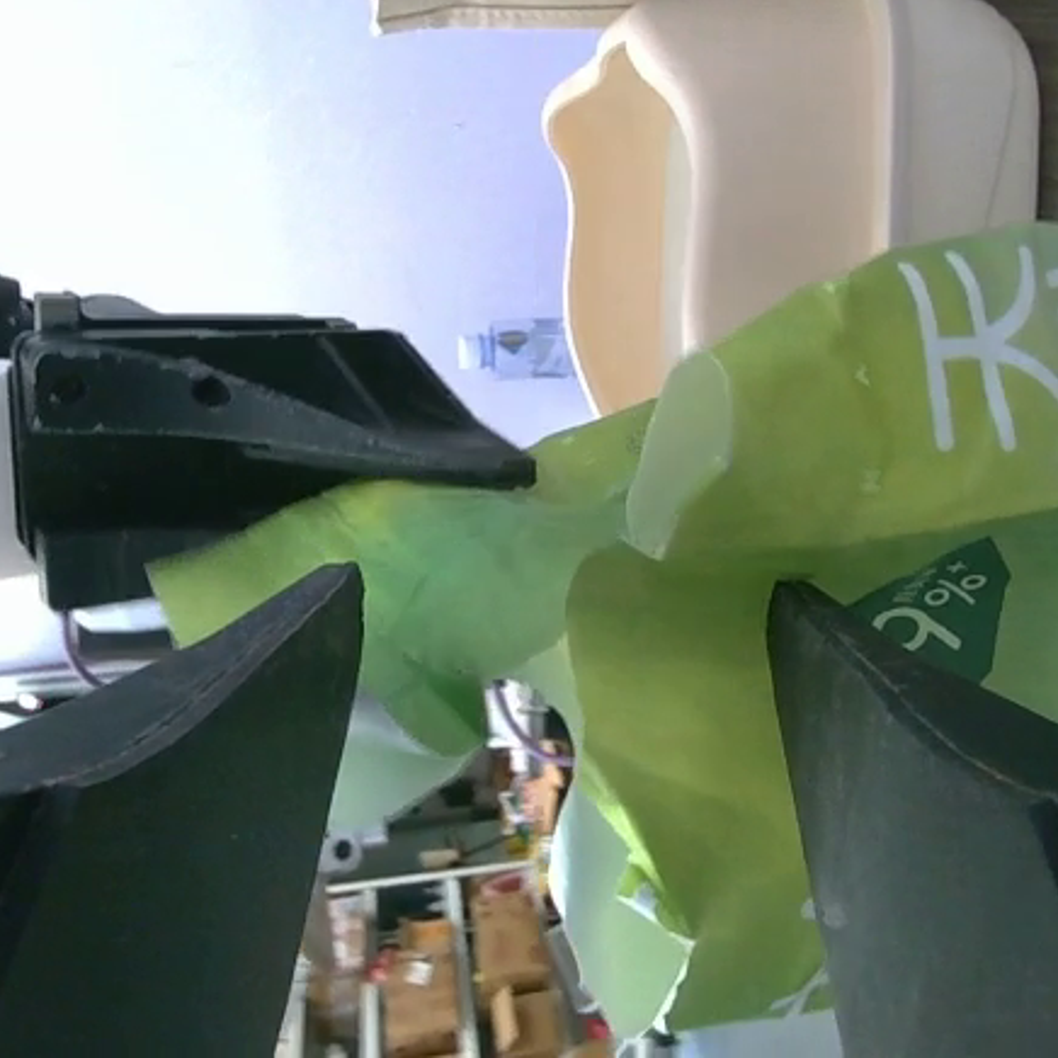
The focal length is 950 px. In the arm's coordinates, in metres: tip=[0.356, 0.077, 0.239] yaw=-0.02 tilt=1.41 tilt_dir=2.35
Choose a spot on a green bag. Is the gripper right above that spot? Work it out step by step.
Green bag: at (1049, 445)
Going straight down, the gripper lands: right of the image
Gap right in the image ≈ 0.017 m (measured parallel to the ground, though from here the point appears left of the landing spot)
Gap up in the image ≈ 0.023 m
Image right, in the arm's axes = (cos(yaw), sin(yaw)) = (cos(-0.02), sin(-0.02)) = (1.000, -0.020)
Image up, in the arm's axes = (-sin(yaw), cos(yaw)) = (0.020, 1.000)
Move = gap right × image right + gap up × image up = 0.017 × (1.000, -0.020) + 0.023 × (0.020, 1.000) = (0.017, 0.023) m
Target = tip + move = (0.356, 0.077) + (0.017, 0.023) = (0.373, 0.100) m
Length of the move = √(0.017² + 0.023²) = 0.029 m
Lined up (within 0.02 m)? 0.029 ≥ 0.02, so no
